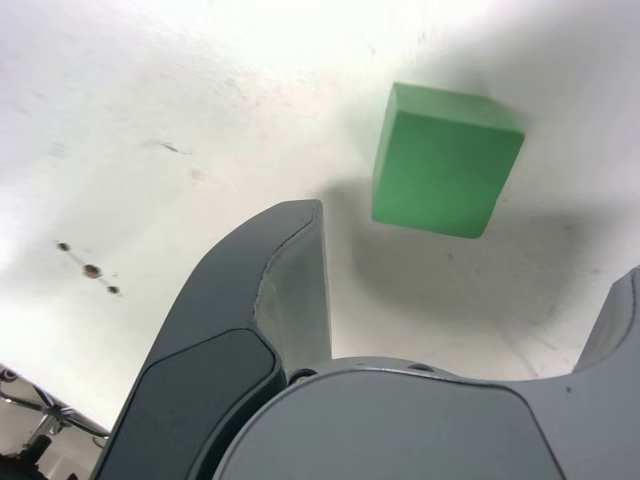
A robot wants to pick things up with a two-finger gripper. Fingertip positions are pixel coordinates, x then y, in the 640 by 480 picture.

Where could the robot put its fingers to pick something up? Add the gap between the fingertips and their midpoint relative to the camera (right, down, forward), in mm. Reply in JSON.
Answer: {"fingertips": [[403, 230], [434, 31]], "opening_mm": 78, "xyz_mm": [38, -37, 150]}

